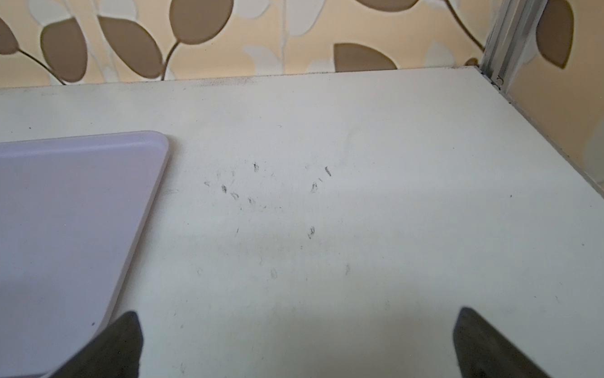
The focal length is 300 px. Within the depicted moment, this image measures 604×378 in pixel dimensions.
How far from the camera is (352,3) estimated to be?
0.41 metres

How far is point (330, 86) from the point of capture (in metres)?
0.41

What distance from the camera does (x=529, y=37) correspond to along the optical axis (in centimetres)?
36.1

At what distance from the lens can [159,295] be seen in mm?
215

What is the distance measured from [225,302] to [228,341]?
2.3cm

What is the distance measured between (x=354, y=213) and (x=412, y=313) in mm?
82

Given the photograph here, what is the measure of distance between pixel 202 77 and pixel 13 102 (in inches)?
10.46

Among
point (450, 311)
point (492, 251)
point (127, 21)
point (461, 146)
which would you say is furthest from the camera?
point (127, 21)

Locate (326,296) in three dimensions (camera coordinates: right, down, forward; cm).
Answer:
(1.7, 6.6, 21.4)

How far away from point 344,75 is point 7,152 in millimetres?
420

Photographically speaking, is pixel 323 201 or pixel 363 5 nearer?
pixel 323 201

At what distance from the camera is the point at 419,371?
184mm

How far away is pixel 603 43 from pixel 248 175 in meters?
0.35

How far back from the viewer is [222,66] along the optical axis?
458 millimetres

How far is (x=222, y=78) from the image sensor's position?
0.47 metres

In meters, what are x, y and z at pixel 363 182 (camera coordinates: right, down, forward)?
(0.057, -0.007, 0.283)

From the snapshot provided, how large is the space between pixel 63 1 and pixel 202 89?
22.4cm

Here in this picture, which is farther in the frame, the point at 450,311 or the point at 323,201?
the point at 323,201

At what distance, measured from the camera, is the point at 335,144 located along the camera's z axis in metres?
0.32

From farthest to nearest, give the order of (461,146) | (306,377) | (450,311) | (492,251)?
(461,146), (492,251), (450,311), (306,377)

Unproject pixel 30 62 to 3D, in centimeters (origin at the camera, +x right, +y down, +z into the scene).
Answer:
(-42.2, -18.3, 43.8)

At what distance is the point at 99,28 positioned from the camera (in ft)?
1.35

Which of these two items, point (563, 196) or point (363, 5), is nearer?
point (563, 196)
